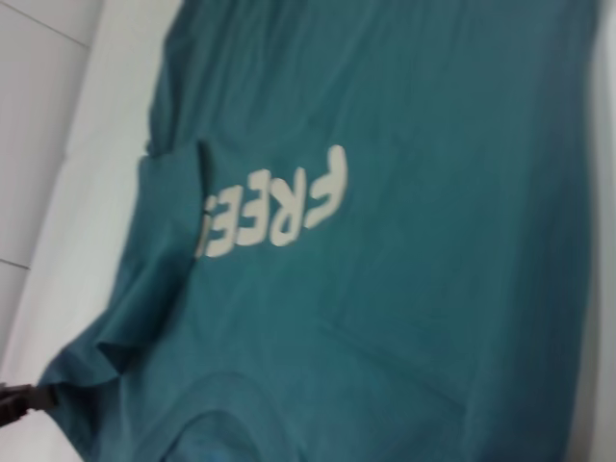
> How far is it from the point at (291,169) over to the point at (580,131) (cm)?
19.9 centimeters.
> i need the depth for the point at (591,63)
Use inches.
9.6 inches.
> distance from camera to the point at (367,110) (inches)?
13.6 inches.
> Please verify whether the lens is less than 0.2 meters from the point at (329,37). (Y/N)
N.
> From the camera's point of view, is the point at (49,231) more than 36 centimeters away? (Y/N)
Y.
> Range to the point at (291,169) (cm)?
39.3 centimeters.
